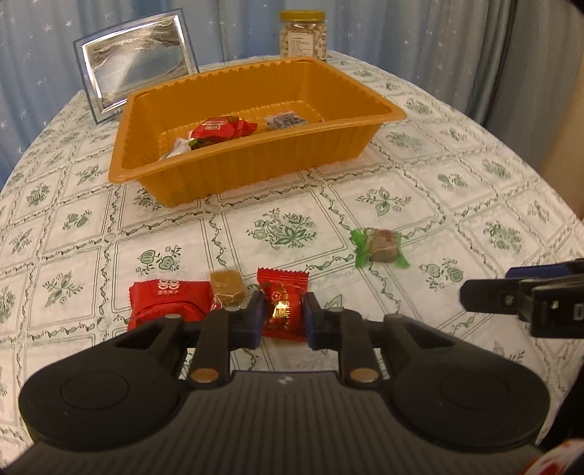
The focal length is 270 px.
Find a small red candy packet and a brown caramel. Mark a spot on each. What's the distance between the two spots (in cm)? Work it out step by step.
Small red candy packet: at (283, 301), depth ~ 14.2 cm
Brown caramel: at (226, 286), depth ~ 16.5 cm
Offset across the image ~ 3.6 cm
Depth offset = 16.5 - 14.2 = 2.3 cm
Distance = sqrt(offset across the image**2 + depth offset**2) = sqrt(3.6**2 + 2.3**2) = 4.3 cm
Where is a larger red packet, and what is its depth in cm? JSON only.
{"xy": [169, 301], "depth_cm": 14.4}
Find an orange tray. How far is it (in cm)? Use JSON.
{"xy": [251, 166], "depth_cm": 22.6}
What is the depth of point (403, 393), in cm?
5.0
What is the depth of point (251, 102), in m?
0.349
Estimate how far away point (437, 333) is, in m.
0.075
